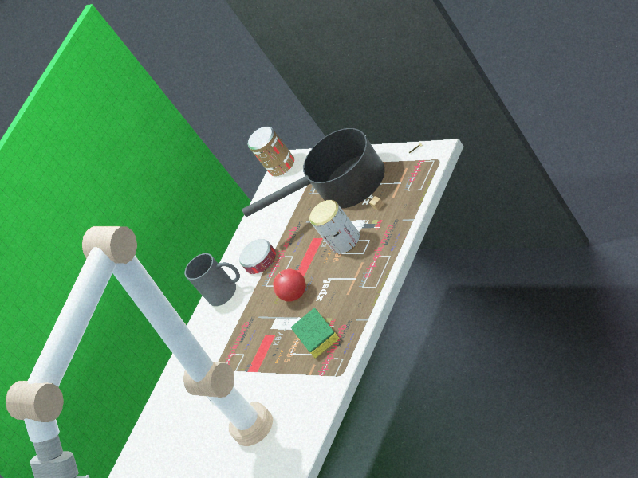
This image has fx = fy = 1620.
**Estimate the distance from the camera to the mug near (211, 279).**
Depth: 3.72 m.

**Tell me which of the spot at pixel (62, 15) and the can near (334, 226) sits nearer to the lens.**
The can near (334, 226).

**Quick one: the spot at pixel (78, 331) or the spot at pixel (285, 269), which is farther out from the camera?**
The more distant is the spot at pixel (285, 269).

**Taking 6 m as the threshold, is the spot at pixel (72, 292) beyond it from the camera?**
no

